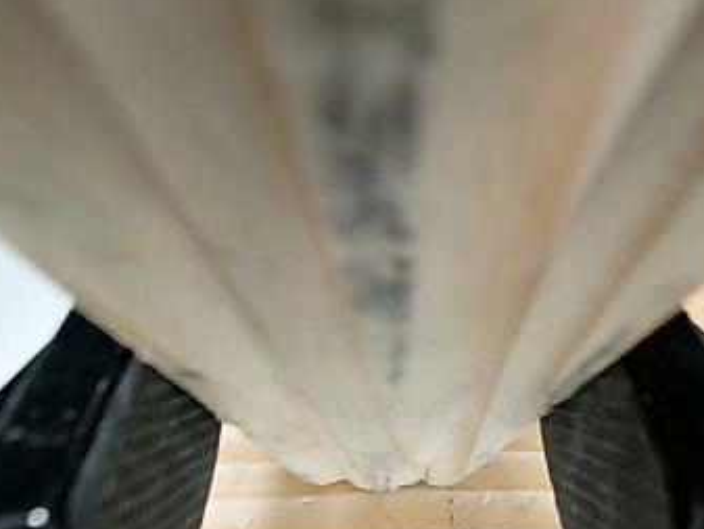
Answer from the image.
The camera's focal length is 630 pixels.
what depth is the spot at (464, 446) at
About 8.5 cm.
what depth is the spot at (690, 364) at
About 6.4 cm.
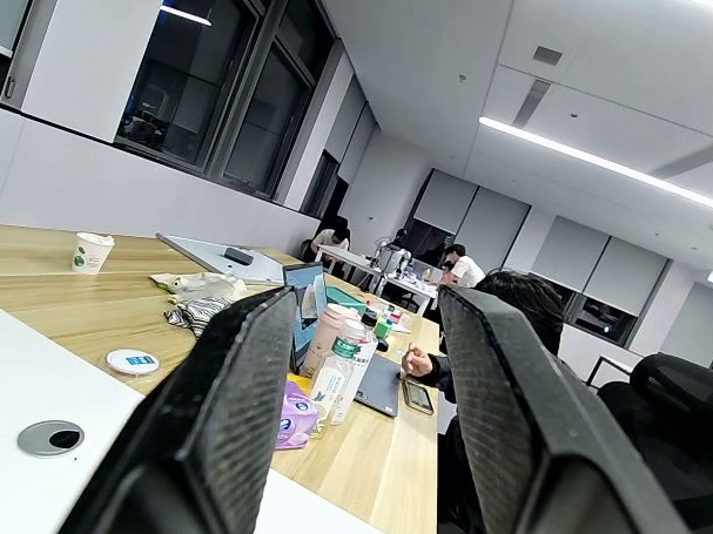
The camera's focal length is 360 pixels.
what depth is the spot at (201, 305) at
About 88.0 cm.
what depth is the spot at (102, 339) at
About 65.2 cm.
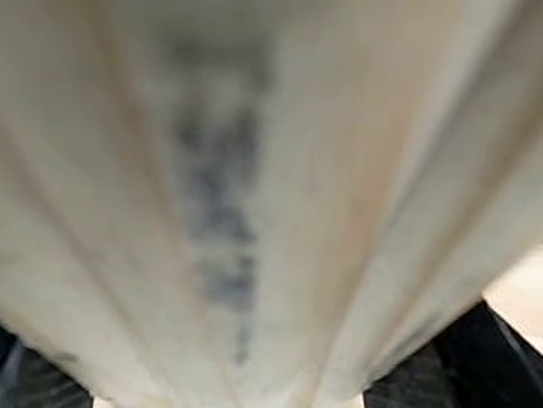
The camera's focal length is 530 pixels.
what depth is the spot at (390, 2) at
About 4.2 cm.
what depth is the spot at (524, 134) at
About 5.1 cm.
